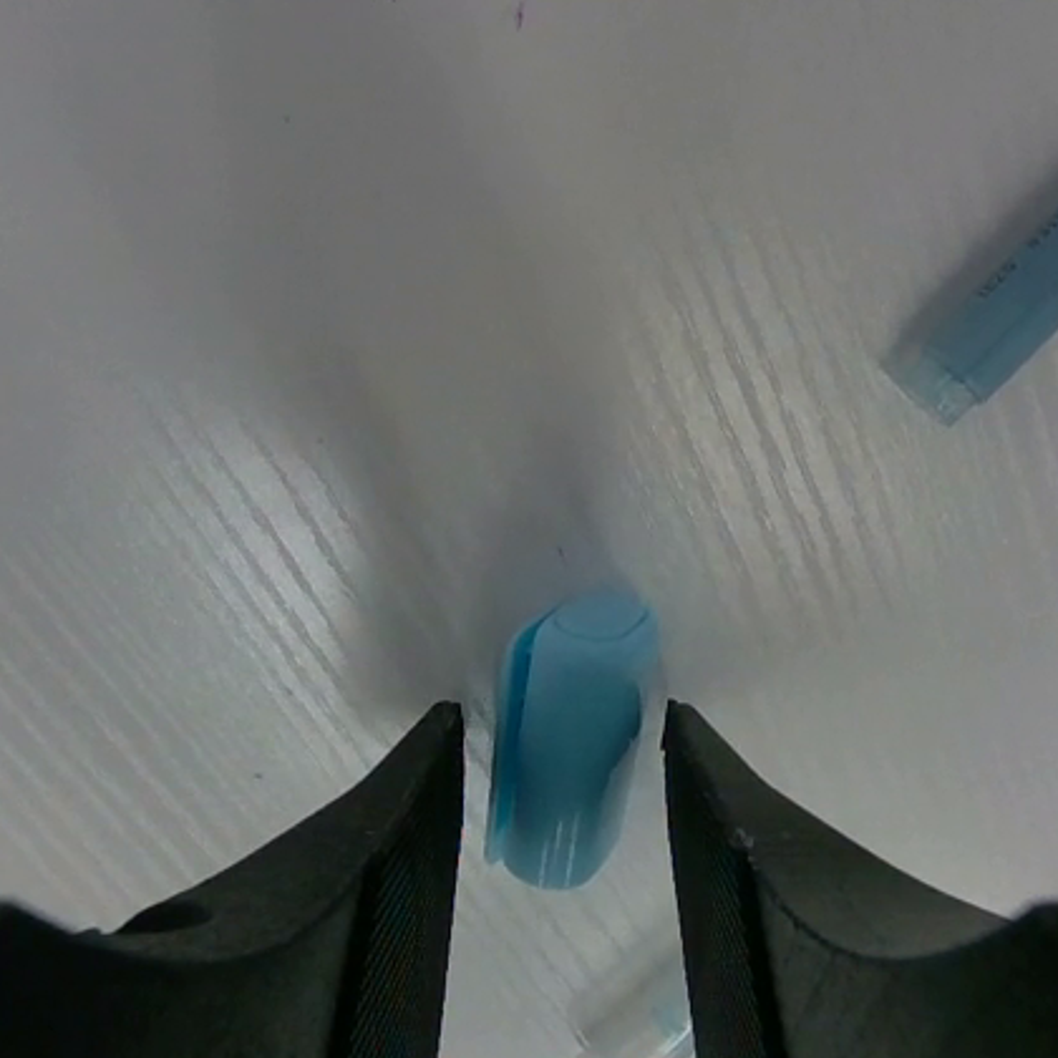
1. How long is the blue cap at (573,681) in actual size? (in millimeters)
47
2. How wide is the blue cap at (573,681) from the gripper's point of view? (in millimeters)
21
